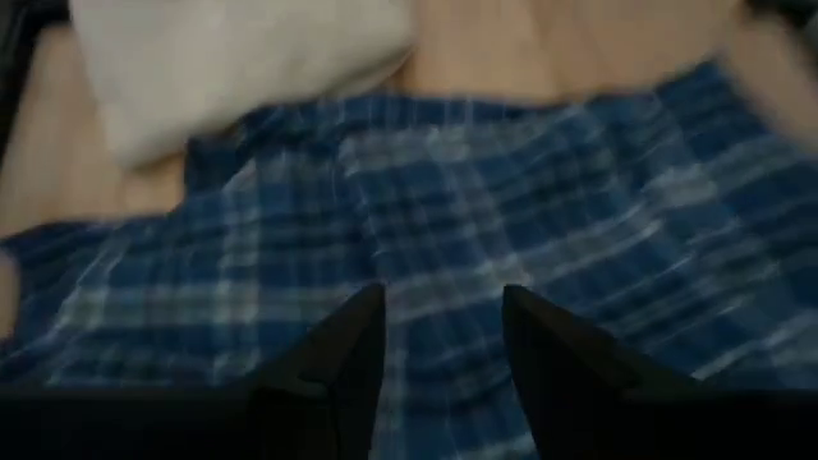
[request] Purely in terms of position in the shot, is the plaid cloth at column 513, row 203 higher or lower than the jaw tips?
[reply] In the shot, the plaid cloth at column 513, row 203 appears higher than the jaw tips.
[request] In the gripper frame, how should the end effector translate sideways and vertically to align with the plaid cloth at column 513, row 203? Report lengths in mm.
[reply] To line the gripper up with the plaid cloth at column 513, row 203 in its own frame, it should move 61 millimeters right and 25 millimeters down.
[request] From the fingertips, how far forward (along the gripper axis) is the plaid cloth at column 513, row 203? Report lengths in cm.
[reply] The approach-axis offset between the TCP and the plaid cloth at column 513, row 203 is 18.8 centimeters.
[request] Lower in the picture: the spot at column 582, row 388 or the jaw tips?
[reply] The spot at column 582, row 388 is lower in the picture.
